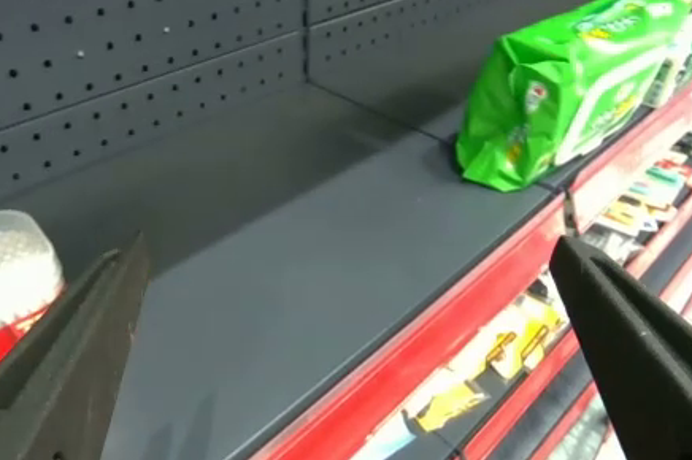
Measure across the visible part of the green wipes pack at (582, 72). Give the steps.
True size ≈ 21.0 cm
Opposite edges: (458, 143), (688, 12)
Size in the image = √((688 − 458)² + (143 − 12)²) = 265 px
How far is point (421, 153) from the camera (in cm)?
45.4
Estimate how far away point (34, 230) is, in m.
0.25
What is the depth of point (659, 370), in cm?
8.7
